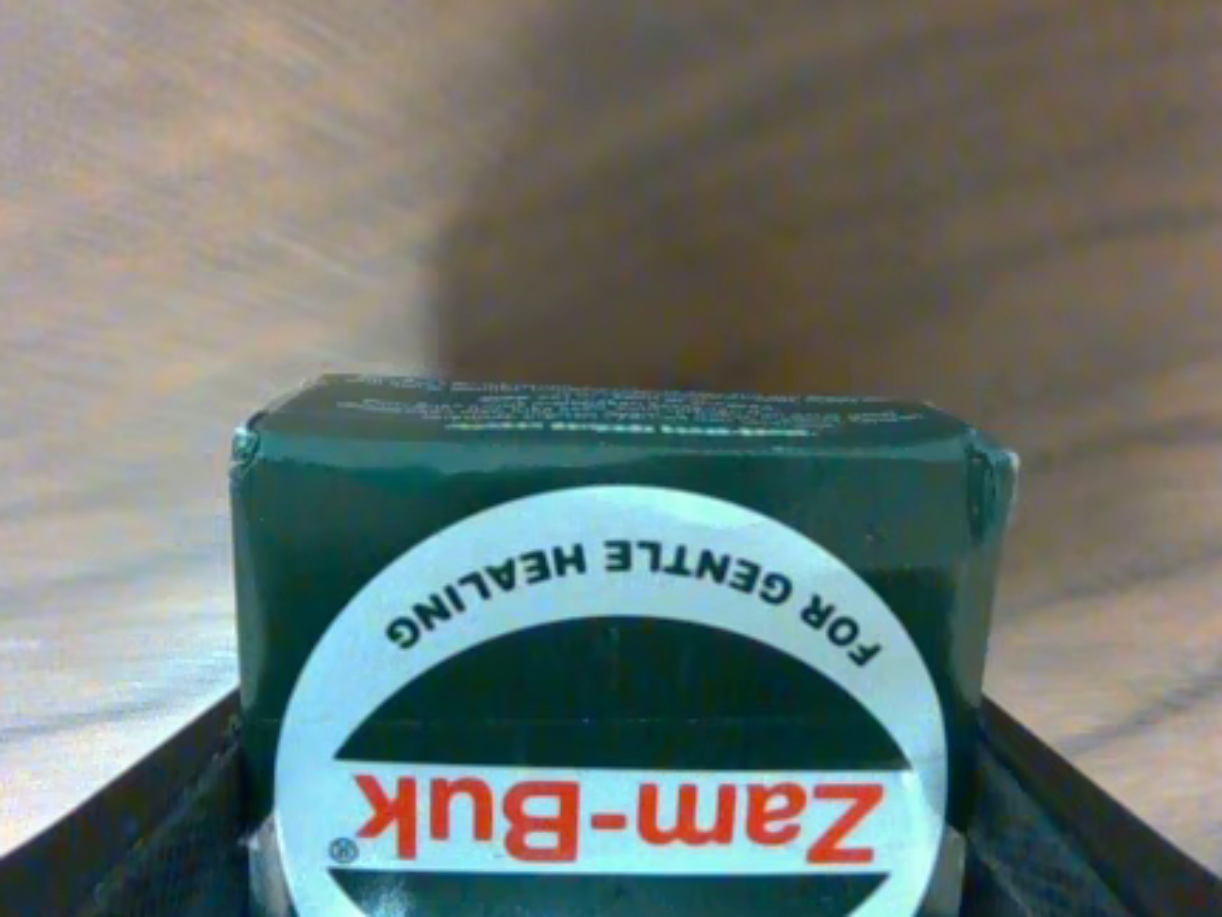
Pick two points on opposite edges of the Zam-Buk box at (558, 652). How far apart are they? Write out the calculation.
True span ≈ 5.9 cm
Edge pixels: (241, 652), (985, 652)
Span in pixels = 985 - 241 = 744 px
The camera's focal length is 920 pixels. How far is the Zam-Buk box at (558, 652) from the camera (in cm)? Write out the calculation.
Depth = focal length × true span / span in pixels = 920 × 5.9 / 744 = 7.3 cm
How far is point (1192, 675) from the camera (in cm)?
10.9
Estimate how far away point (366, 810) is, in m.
0.072
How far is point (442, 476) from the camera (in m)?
0.068
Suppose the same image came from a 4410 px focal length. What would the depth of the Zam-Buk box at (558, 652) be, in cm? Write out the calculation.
Depth = focal length × true span / span in pixels = 4410 × 5.9 / 744 = 35.0 cm
